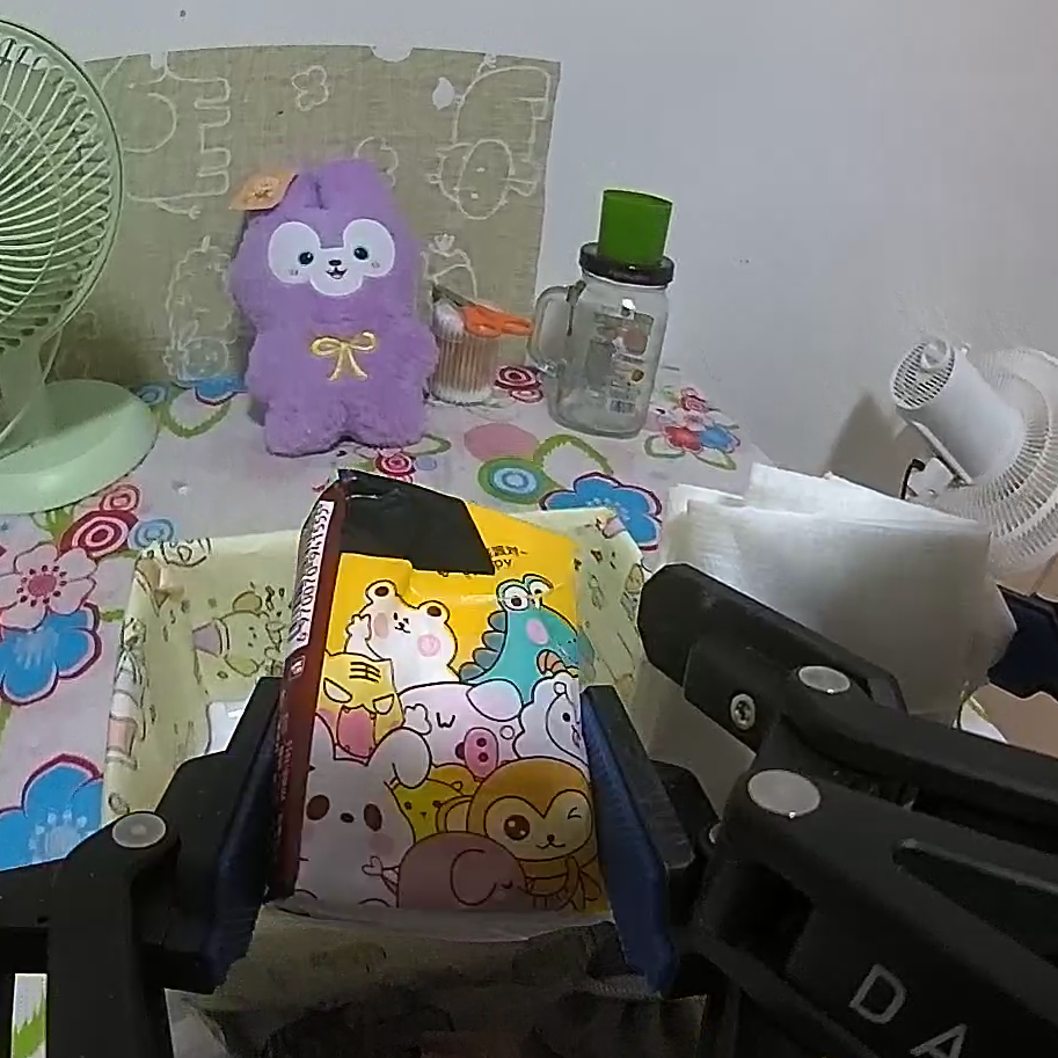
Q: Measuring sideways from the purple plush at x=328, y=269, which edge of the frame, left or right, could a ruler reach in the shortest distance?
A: left
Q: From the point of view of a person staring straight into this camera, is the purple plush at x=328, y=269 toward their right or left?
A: right
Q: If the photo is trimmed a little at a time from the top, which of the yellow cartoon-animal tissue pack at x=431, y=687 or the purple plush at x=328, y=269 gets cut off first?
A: the purple plush
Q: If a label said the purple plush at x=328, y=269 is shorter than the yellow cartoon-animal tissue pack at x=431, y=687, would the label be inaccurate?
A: yes
